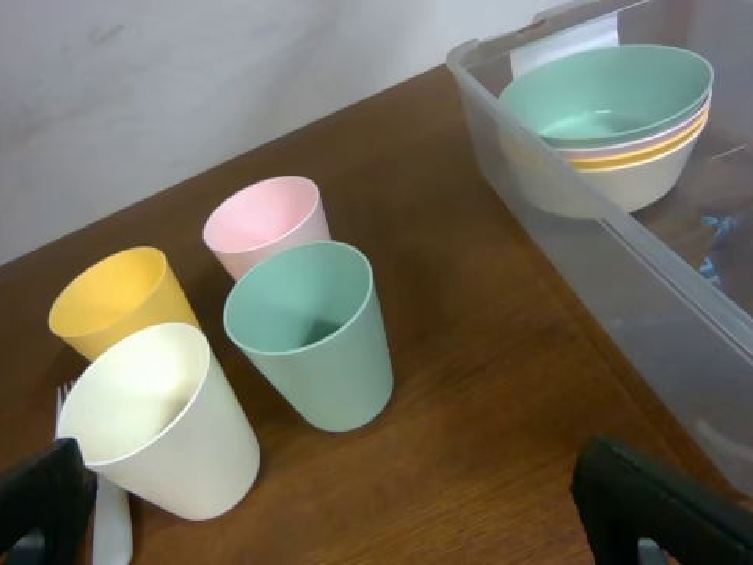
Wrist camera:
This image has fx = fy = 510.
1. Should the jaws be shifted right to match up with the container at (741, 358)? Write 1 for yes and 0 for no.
1
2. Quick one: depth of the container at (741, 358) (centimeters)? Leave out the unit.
15.3
